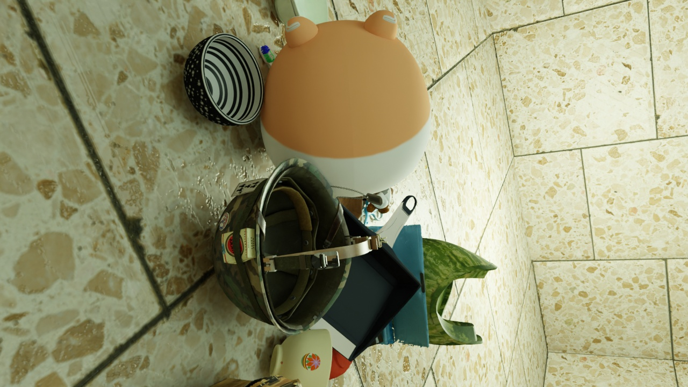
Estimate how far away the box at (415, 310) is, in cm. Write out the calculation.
Opposite edges: (406, 225), (405, 344)
Real span ~ 23.0 cm
Span in pixels = sqrt((406 - 405)**2 + (344 - 225)**2) = 119 px
Focal length ~ 490 px
Distance = focal length * real span / span in pixels = 490 * 23.0 / 119 = 94.7 cm
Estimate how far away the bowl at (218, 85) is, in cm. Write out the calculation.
Opposite edges: (224, 33), (224, 125)
Real span ~ 12.5 cm
Span in pixels = 125 - 33 = 92 px
Distance = focal length * real span / span in pixels = 490 * 12.5 / 92 = 66.6 cm
